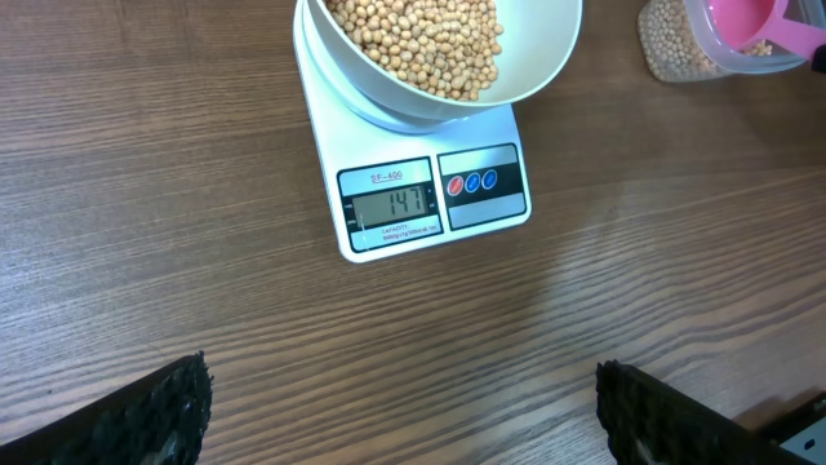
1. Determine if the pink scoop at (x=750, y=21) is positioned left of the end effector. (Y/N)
N
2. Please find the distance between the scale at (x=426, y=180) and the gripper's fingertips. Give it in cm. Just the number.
21
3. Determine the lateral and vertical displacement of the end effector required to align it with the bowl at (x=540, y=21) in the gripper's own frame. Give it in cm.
8 right and 8 up
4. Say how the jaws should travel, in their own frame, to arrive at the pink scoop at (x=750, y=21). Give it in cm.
28 right, 8 up and 33 forward
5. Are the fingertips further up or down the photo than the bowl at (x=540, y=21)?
down
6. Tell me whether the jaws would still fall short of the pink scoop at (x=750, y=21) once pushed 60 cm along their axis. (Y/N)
N
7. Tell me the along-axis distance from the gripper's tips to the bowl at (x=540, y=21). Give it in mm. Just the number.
237
